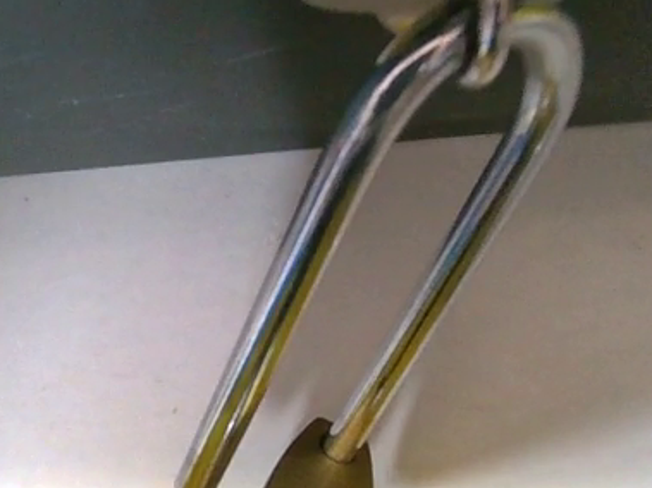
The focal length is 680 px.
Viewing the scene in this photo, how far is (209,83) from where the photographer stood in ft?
0.238

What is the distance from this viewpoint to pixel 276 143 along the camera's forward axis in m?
0.098

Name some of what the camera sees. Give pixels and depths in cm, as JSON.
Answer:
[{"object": "box", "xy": [45, 28], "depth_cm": 5.7}]

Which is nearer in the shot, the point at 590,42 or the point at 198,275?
the point at 590,42

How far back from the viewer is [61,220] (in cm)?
10.5

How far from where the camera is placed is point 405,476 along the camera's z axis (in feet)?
0.324

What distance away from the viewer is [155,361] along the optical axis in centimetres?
10.2

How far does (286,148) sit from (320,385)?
36 mm

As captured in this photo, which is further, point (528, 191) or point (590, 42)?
point (528, 191)

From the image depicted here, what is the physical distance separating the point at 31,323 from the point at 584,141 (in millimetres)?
88

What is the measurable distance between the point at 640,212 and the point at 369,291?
0.040 metres

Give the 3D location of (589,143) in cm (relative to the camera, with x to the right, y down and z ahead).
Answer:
(3.7, -1.4, 10.3)

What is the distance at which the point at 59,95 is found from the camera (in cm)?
7.2

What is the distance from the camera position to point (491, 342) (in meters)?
0.100

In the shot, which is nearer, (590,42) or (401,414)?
(590,42)

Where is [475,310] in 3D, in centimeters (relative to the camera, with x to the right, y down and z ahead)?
(2.2, 1.0, 10.1)

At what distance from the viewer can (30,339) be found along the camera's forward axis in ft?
0.339
